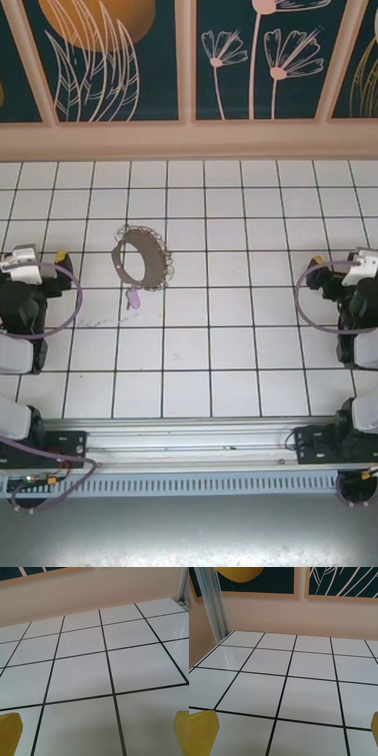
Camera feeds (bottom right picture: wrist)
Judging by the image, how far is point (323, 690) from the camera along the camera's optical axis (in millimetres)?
279

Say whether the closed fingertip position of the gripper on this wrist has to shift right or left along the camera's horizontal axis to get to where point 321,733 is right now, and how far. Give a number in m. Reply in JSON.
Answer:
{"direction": "right", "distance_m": 0.045}

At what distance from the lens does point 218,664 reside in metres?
0.354

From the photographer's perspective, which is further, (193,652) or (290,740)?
(193,652)

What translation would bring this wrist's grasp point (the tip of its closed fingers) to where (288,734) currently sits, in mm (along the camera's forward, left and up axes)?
(118, 0, -64)

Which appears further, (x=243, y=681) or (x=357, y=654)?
(x=357, y=654)

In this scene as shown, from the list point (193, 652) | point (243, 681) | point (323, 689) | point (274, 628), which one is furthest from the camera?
point (274, 628)

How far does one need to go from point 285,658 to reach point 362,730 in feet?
0.706

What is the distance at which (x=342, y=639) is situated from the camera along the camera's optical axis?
44.2cm

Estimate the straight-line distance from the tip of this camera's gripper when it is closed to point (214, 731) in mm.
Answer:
48

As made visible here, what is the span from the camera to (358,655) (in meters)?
0.373

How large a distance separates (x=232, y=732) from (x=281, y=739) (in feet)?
0.223

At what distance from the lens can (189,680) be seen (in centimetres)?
30.9

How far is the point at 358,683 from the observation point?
29.2cm

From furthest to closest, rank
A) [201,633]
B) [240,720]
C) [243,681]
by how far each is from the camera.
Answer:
[201,633]
[243,681]
[240,720]

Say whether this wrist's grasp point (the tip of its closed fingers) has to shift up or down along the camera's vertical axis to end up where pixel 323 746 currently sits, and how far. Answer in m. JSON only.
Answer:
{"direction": "down", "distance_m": 0.074}

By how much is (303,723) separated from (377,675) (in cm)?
19.8

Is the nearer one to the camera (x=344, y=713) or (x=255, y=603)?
(x=344, y=713)

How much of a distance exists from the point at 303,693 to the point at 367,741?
0.119 metres

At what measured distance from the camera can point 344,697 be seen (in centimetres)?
26.3

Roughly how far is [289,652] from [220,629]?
0.848 ft

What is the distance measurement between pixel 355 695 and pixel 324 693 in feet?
0.182

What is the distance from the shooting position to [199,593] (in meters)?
0.431

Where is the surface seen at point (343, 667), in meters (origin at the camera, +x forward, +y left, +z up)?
(0.334, -0.131, -0.013)

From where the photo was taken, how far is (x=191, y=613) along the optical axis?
1.344 ft

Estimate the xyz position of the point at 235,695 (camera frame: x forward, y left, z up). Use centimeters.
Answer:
(27.3, 8.2, -5.8)

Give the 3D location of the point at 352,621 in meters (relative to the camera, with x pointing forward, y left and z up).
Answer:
(0.445, -0.204, 0.118)
